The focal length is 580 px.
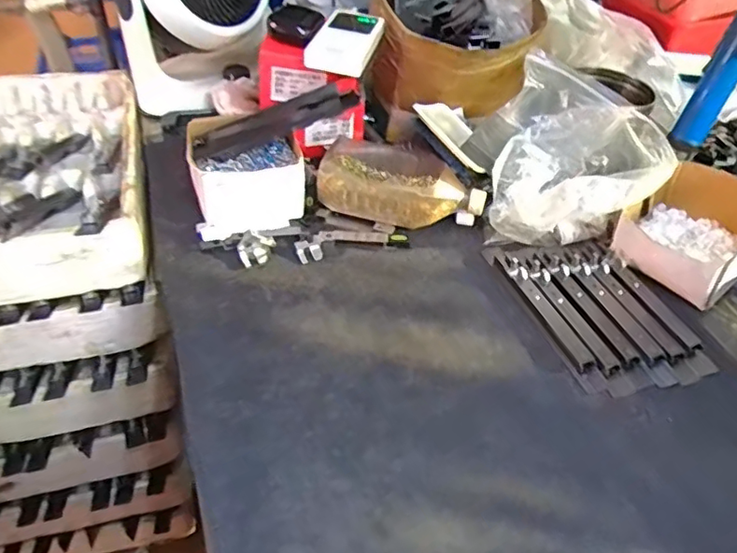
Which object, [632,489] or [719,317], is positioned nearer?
[632,489]

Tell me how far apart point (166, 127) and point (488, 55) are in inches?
18.84

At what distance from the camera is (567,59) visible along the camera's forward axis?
36.00 inches

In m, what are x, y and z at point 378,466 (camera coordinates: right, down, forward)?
(0.008, 0.159, 0.482)

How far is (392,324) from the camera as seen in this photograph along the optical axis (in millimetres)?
607

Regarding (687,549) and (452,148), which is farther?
(452,148)

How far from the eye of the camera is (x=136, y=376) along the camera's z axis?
0.743 meters

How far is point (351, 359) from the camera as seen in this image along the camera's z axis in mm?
567

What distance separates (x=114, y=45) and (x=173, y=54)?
148.2cm

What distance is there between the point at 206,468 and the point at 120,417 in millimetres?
404

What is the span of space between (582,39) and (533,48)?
0.170m

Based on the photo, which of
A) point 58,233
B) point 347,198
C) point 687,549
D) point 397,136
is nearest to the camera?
point 687,549

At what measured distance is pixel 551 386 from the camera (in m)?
0.555

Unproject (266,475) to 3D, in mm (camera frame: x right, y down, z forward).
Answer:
(-83, 161, 467)

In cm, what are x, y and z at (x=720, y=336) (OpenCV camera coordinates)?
(37.6, 6.4, 62.0)

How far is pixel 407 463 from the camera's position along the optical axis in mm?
485

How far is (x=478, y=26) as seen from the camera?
778mm

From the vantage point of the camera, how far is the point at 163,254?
0.665 meters

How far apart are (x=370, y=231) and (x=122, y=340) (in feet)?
1.161

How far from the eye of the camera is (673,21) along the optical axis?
3.531 ft

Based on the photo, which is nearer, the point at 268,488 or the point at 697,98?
the point at 268,488

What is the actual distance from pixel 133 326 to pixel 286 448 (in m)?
0.352

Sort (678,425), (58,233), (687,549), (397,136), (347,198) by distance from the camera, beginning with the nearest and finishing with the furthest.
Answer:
1. (687,549)
2. (678,425)
3. (58,233)
4. (347,198)
5. (397,136)
